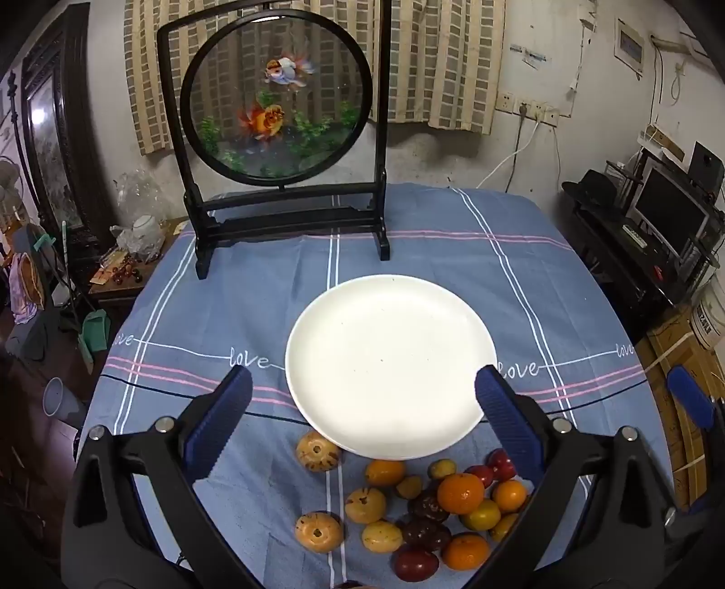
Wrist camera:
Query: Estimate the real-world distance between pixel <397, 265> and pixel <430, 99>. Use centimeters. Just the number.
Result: 74.4
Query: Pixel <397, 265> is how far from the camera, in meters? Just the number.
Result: 0.478
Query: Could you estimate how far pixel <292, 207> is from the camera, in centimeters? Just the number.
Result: 59.7
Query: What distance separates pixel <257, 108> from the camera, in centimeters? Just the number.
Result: 33.6
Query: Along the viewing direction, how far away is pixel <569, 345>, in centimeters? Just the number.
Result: 33.9
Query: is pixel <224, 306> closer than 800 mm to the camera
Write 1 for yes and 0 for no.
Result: 1
